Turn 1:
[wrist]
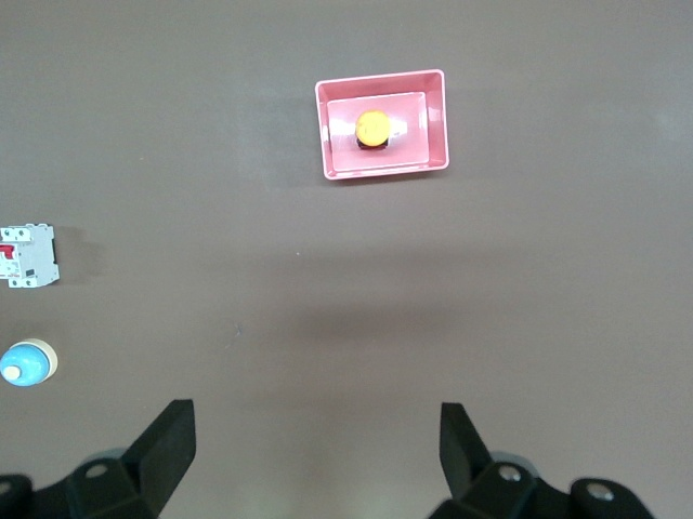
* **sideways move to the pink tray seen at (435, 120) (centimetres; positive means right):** 12
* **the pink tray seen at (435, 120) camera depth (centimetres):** 51
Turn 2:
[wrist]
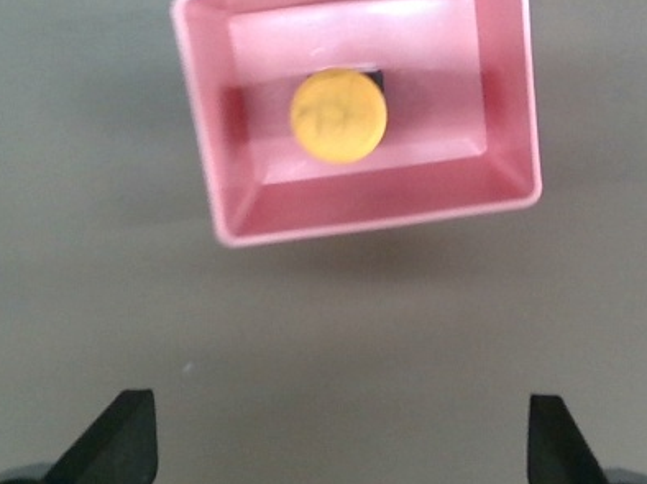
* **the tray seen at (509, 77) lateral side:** right
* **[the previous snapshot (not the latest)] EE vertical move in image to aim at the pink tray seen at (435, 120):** up
